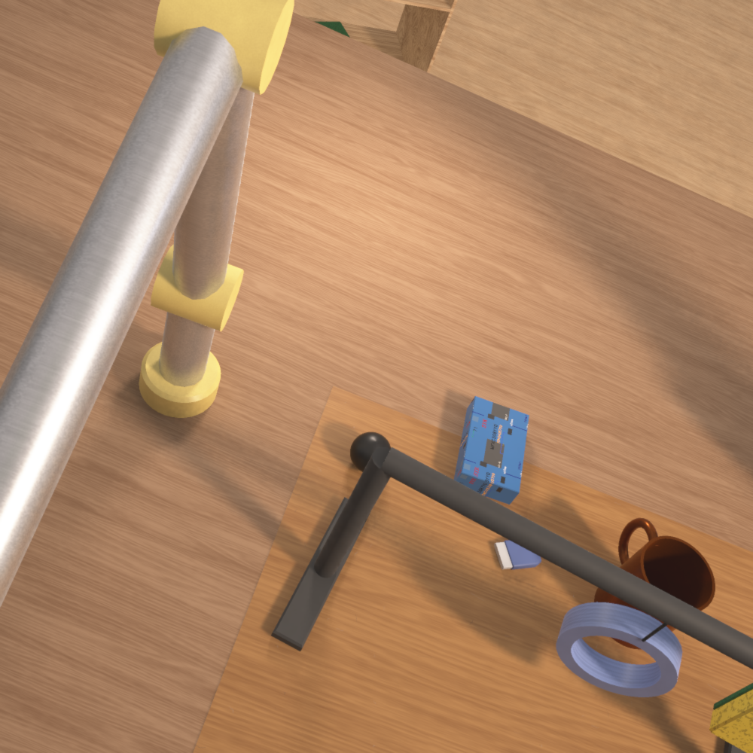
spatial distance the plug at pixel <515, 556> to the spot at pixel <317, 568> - 21.2 centimetres
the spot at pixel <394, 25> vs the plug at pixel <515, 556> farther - The spot at pixel <394, 25>
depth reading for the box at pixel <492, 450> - 98.9 centimetres
